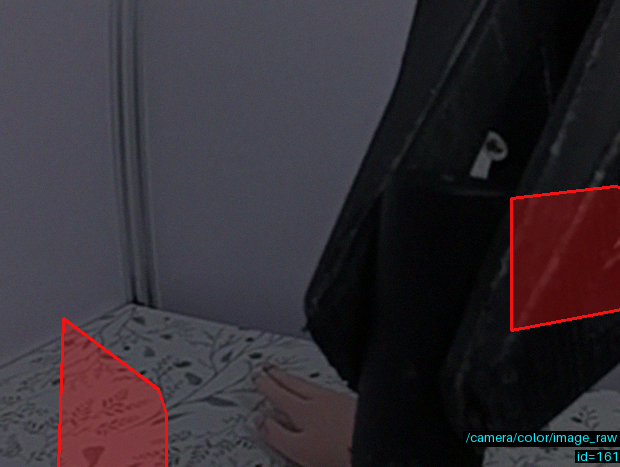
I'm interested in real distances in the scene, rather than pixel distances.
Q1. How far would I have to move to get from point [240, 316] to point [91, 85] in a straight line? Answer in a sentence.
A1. I'd say 331 mm.

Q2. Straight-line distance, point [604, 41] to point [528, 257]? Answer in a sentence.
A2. It comes to 28 mm.

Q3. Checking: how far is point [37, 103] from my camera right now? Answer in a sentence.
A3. I'd say 723 mm.

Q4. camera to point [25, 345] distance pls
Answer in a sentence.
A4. It's 744 mm away.

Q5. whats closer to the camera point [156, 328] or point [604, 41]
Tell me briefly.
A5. Point [604, 41], I think.

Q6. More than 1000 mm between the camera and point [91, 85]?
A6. No.

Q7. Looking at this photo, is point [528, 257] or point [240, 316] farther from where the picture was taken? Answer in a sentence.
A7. That would be point [240, 316].

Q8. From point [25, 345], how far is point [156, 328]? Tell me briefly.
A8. Straight line: 154 mm.

